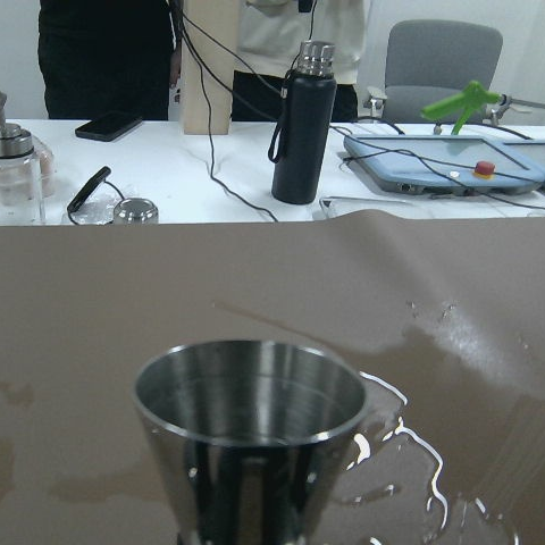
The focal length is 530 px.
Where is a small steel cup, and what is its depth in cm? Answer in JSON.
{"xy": [233, 483], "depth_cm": 15.8}
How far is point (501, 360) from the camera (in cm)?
36.7
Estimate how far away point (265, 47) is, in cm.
139.5
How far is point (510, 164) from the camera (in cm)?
94.5
